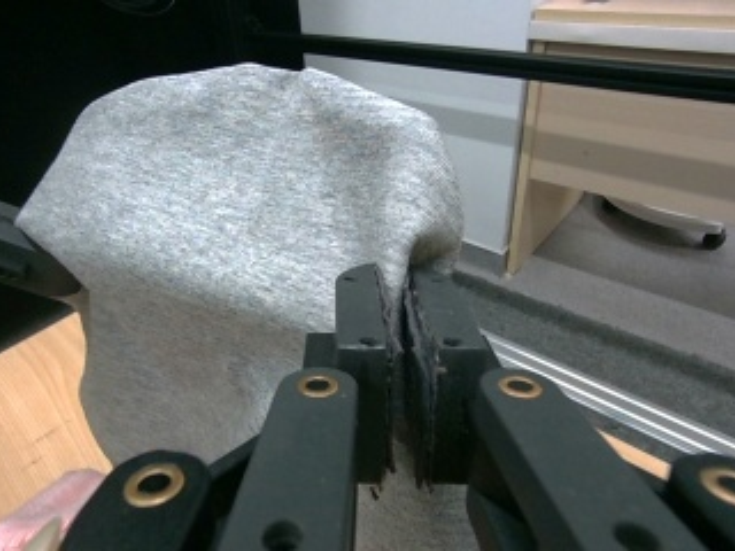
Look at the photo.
1. Please tell me the depth of the spot at pixel column 591, row 143 as seen from the camera.
I'd say 1222 millimeters.
2. distance from camera to the spot at pixel column 674, row 118?
It's roughly 1083 millimeters from the lens.
3. How far back from the lens is the spot at pixel column 710, row 214?
Looks like 1130 millimeters.
4. Would you say the spot at pixel column 182, row 386 or the spot at pixel column 203, row 212 is farther from the camera?
the spot at pixel column 182, row 386
5. What depth would a depth sensor at the camera report for the spot at pixel column 302, row 111?
150 millimeters or so.
6. I want to know how far the spot at pixel column 191, row 269 is from the camera.
I'd say 135 millimeters.
7. Please give distance of the spot at pixel column 674, row 118 from the spot at pixel column 710, row 214.
~232 millimeters
